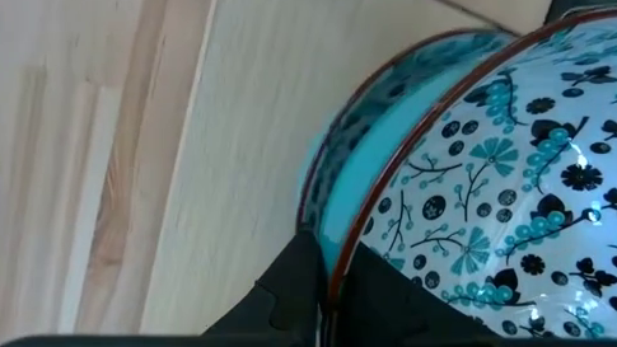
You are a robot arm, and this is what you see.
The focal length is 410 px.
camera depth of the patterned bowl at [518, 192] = 14.3 cm.
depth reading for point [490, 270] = 14.7 cm.
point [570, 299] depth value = 14.5 cm.
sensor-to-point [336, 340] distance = 8.7 cm.
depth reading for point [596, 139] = 13.4 cm.
